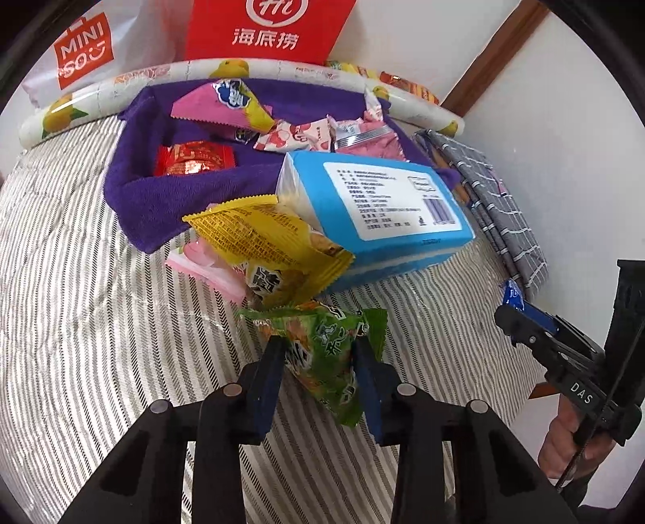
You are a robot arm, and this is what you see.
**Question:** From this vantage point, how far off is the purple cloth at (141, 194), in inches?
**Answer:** 4.8 inches.

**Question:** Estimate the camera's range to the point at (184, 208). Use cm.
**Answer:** 14.7 centimeters.

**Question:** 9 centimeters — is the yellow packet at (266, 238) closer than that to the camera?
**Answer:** No.

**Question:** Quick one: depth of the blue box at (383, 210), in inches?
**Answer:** 5.9 inches.

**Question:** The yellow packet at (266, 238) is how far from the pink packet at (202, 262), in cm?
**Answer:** 4.4 centimeters.

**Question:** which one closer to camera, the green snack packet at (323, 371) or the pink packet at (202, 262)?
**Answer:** The green snack packet.

